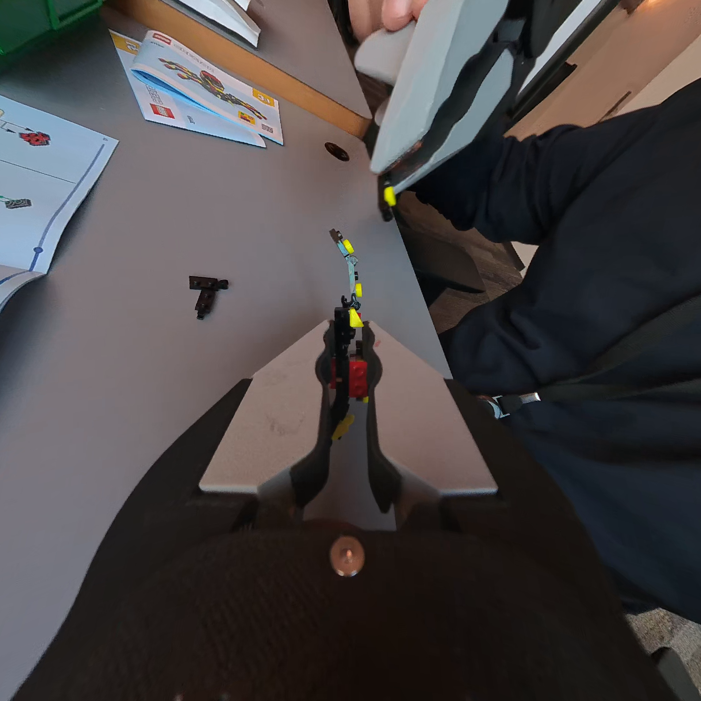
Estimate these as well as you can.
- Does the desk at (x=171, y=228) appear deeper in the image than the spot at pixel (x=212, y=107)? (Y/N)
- N
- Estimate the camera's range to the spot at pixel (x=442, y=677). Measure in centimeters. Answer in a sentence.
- In camera coordinates, the spot at pixel (x=442, y=677) has a depth of 3.8 cm.
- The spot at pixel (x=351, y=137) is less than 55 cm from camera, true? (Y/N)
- Y
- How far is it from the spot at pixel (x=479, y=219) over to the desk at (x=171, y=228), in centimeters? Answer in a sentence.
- The distance of the spot at pixel (x=479, y=219) from the desk at (x=171, y=228) is about 35.3 cm.
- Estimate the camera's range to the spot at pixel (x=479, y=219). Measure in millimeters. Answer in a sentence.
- In camera coordinates, the spot at pixel (x=479, y=219) has a depth of 382 mm.
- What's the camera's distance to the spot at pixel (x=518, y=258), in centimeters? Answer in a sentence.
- Relative to the camera, the spot at pixel (x=518, y=258) sits at a depth of 270.3 cm.
